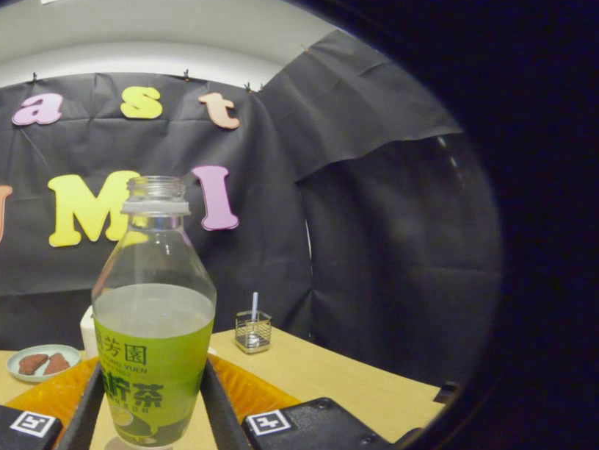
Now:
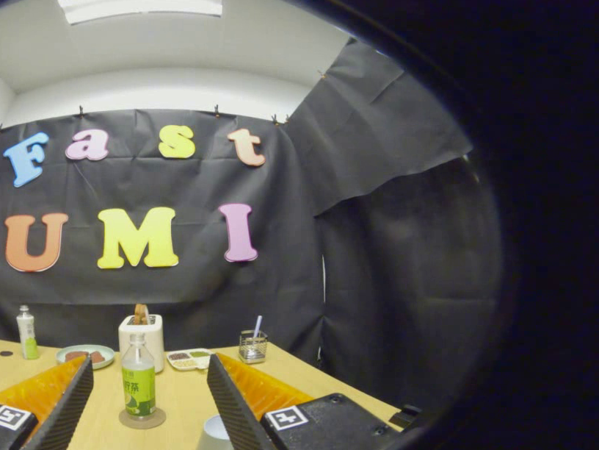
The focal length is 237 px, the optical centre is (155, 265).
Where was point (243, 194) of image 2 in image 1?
[218, 157]
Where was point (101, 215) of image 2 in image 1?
[52, 183]
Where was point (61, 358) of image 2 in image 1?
[13, 366]
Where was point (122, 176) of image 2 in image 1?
[77, 139]
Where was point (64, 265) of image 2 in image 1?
[9, 246]
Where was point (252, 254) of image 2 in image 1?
[233, 221]
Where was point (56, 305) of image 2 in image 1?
[3, 297]
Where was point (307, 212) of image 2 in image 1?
[287, 177]
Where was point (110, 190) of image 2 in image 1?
[63, 155]
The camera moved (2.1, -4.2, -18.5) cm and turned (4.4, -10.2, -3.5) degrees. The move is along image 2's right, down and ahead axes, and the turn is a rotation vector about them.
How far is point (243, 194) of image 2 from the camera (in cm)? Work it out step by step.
In image 1: (218, 157)
Lens distortion: too large to triangulate
Depth ≈ 100.8 cm
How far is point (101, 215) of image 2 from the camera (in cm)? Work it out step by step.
In image 1: (52, 183)
Lens distortion: too large to triangulate
Depth ≈ 99.8 cm
